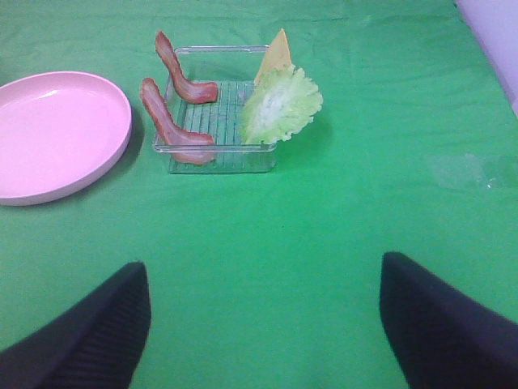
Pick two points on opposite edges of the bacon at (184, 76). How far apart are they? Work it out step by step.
Actual size ≈ 9.6 cm
Edges: (155, 48), (210, 101)
Size in the image = sqrt((210 - 155)^2 + (101 - 48)^2) = 76 px
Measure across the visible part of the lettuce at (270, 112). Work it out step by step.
Actual size ≈ 10.3 cm
Edges: (241, 139), (309, 78)
Size in the image = sqrt((309 - 241)^2 + (139 - 78)^2) = 91 px
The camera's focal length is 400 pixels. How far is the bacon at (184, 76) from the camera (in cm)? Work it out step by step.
Depth = focal length * actual size / size in the image = 400 * 9.6 / 76 = 50.5 cm
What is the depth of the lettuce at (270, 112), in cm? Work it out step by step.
Depth = focal length * actual size / size in the image = 400 * 10.3 / 91 = 45.3 cm
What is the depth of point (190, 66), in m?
0.571
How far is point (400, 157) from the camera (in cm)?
47.1
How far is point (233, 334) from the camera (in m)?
0.343
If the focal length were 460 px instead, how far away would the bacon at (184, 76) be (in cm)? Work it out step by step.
Depth = focal length * actual size / size in the image = 460 * 9.6 / 76 = 58.1 cm
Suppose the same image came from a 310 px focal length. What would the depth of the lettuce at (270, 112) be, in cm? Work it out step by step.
Depth = focal length * actual size / size in the image = 310 * 10.3 / 91 = 35.1 cm
